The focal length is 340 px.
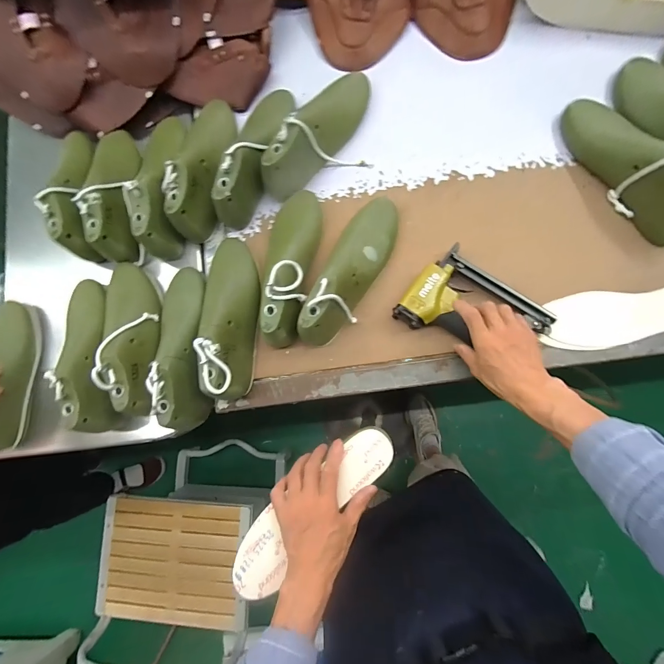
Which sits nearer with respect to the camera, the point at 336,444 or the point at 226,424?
the point at 336,444

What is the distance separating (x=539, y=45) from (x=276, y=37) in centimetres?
45.7

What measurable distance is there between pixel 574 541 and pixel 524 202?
1136 mm

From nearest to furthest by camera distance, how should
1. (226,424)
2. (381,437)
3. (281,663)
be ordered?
1. (281,663)
2. (381,437)
3. (226,424)

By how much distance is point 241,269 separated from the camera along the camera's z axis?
55.4 cm

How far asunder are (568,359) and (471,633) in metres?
0.364

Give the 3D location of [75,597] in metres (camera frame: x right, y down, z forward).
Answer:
(-1.185, 1.226, 1.551)

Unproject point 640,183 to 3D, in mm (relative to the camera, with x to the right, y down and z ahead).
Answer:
(437, -211, 475)

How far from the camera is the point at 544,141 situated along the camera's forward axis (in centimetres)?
54.5

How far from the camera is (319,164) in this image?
568 millimetres

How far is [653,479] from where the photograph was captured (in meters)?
0.276

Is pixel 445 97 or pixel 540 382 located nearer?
pixel 540 382

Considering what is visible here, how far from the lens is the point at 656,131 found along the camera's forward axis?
19.41 inches

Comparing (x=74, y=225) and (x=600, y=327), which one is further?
(x=74, y=225)

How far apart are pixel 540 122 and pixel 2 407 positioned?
1005mm

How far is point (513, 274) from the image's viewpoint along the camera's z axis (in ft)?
1.775

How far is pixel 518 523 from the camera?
114.0 centimetres

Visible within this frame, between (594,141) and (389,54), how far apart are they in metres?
0.364

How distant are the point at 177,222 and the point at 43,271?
1.307 ft

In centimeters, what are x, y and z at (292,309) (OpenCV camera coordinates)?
(-5.9, -3.3, 50.0)

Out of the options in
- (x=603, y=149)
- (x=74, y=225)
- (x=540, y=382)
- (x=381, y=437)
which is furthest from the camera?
(x=74, y=225)

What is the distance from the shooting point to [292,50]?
60.6cm

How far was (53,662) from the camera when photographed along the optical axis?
1.100m
